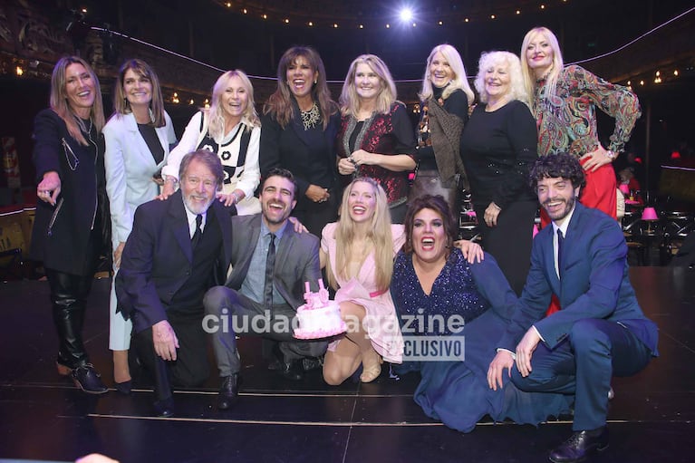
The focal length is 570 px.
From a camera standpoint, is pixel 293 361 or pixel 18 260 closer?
pixel 293 361

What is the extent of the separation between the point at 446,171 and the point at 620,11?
15325mm

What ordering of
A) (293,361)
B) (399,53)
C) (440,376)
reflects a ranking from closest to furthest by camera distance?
(440,376) < (293,361) < (399,53)

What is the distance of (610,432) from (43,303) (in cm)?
434

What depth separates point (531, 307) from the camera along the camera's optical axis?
249cm

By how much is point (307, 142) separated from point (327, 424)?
154cm

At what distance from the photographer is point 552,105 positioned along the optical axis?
2.86 m

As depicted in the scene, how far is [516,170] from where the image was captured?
9.34 feet

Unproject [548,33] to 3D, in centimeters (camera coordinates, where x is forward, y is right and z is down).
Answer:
(284, 101, -100)

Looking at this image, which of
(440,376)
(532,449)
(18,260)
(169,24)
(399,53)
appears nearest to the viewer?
(532,449)

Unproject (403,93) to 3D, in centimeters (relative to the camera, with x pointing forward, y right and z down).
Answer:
(1762, 175, -429)

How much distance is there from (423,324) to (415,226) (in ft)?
1.57

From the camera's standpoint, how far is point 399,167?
3.14 metres

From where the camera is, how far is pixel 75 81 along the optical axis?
278 centimetres

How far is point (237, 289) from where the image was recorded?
3.05 meters

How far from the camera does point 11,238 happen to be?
6.75m

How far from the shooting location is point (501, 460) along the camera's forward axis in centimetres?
214

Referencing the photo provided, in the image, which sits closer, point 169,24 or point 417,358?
point 417,358

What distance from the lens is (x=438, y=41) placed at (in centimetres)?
1822

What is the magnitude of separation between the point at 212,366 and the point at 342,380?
2.65 feet

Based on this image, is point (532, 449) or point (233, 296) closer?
point (532, 449)

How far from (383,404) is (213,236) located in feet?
3.89

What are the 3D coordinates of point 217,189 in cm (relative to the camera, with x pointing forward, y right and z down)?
(292, -67, -22)
